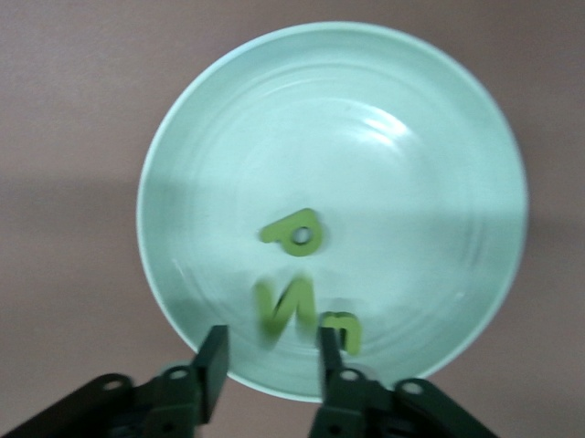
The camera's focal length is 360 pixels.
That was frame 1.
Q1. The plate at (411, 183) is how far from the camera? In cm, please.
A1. 19.8 centimeters

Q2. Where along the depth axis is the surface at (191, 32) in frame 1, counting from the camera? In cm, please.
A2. 18.5 centimeters

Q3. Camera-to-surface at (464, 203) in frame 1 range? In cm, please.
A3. 19.6 centimeters

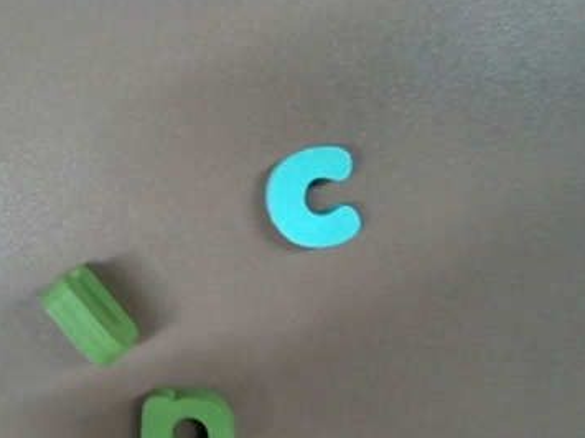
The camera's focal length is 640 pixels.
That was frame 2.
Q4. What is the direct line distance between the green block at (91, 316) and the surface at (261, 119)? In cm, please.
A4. 6.5 centimeters

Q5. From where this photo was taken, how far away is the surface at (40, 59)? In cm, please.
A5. 15.8 centimeters

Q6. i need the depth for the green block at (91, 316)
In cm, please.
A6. 14.3 centimeters

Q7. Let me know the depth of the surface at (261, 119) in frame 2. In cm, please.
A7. 16.6 centimeters

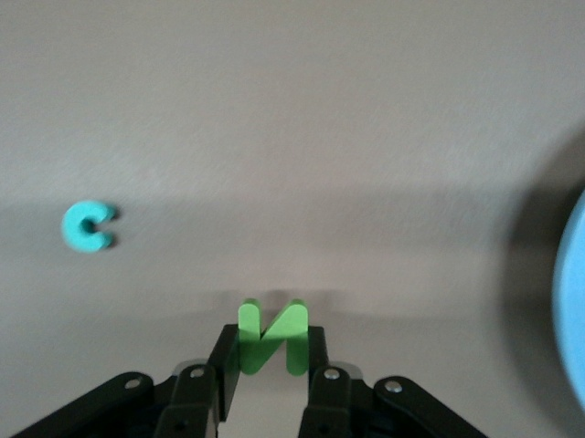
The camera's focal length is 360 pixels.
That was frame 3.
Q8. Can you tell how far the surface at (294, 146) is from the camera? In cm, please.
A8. 17.6 centimeters

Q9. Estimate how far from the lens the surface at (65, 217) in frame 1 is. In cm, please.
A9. 20.3 centimeters

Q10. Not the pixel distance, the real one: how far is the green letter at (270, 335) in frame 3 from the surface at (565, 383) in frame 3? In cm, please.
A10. 15.5 centimeters

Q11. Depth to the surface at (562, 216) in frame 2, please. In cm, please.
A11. 17.6 centimeters

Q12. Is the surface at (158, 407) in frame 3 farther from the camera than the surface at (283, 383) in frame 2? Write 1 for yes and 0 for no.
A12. 0

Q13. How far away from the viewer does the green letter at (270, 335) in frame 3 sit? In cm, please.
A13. 15.0 centimeters

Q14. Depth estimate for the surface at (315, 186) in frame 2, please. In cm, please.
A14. 16.8 centimeters

